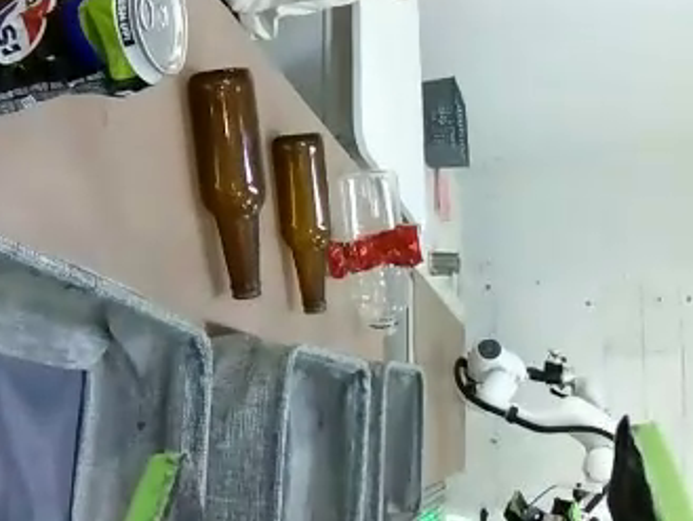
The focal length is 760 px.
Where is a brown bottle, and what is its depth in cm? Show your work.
Location: (226, 131)
Edges: (217, 70), (247, 298)
Span in the image = √((247 - 217)² + (298 - 70)²) = 230 px
Real span ≈ 19.1 cm
Depth = focal length × real span / span in the image = 760 × 19.1 / 230 = 63.1 cm
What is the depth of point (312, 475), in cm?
76.4
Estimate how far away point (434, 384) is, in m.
2.274
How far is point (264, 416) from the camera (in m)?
0.510
